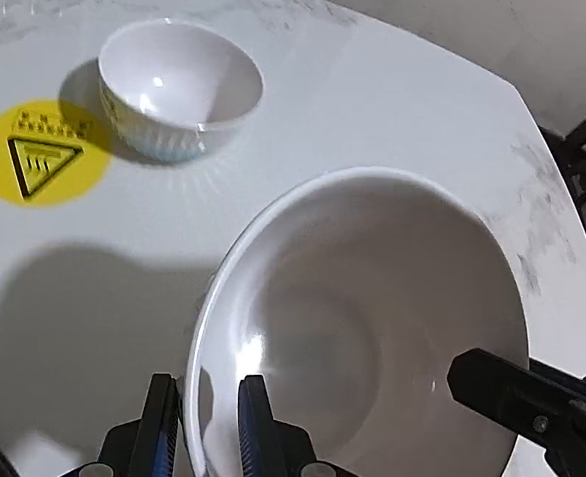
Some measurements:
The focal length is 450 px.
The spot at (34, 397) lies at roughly 20 centimeters from the camera.
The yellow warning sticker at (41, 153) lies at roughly 27 centimeters from the camera.
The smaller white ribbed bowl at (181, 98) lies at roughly 35 centimeters from the camera.
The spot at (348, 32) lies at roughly 53 centimeters from the camera.
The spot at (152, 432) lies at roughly 8 centimeters from the camera.
